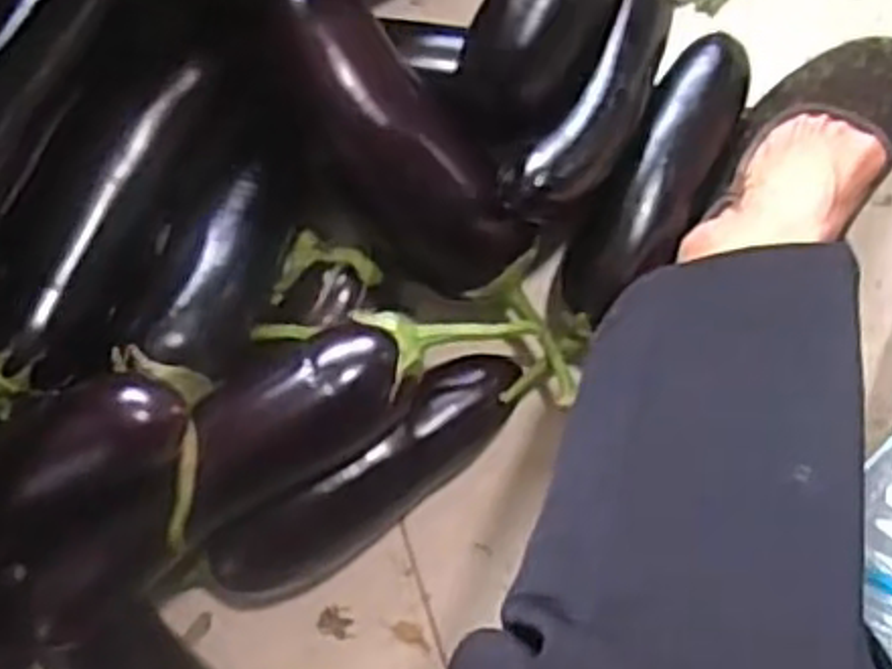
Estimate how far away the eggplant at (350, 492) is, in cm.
67.3
